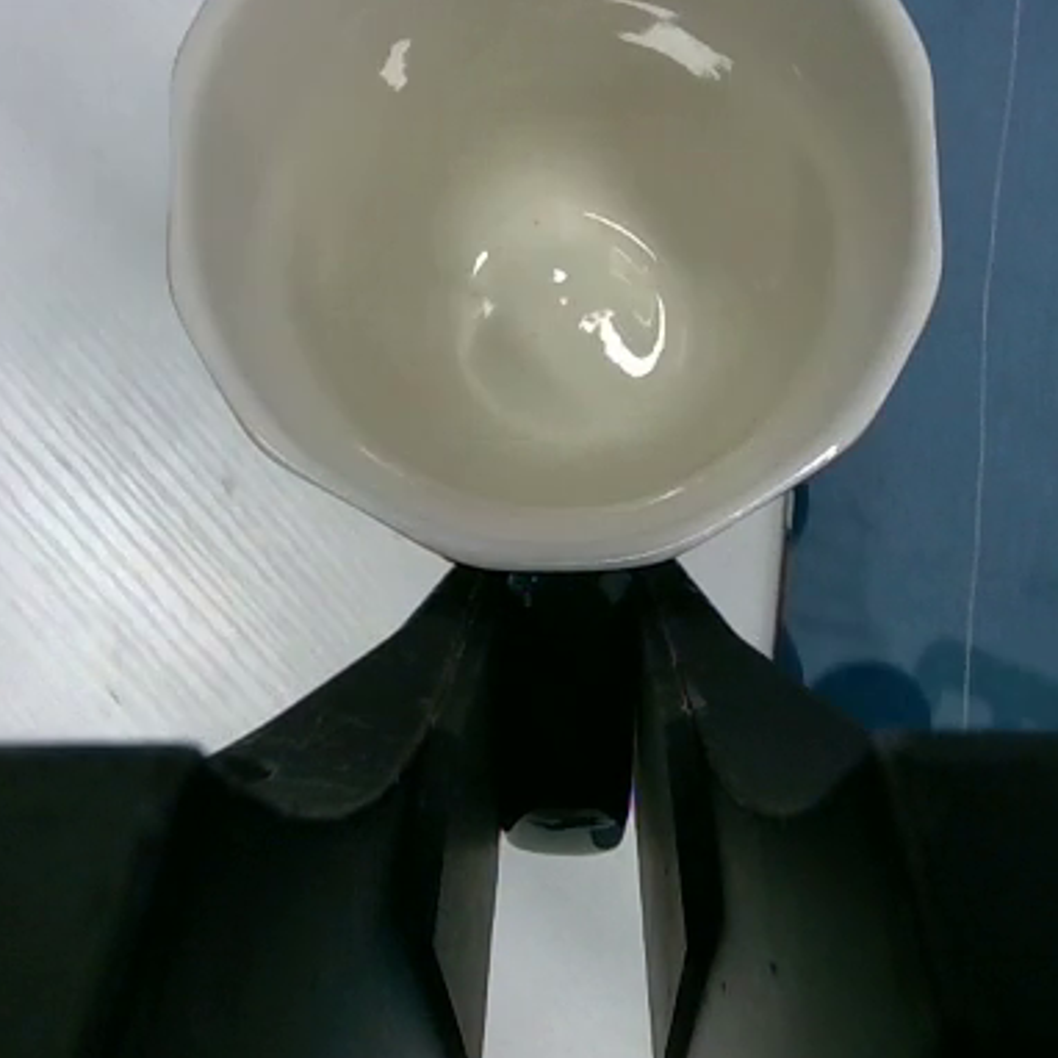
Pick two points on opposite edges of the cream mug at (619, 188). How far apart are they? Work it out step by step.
Actual size ~ 8.1 cm
Opposite edges: (175, 188), (934, 188)
Apparent size = 934 - 175 = 759 px
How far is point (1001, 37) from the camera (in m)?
0.262
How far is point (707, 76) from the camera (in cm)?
13.2
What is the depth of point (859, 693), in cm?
25.9
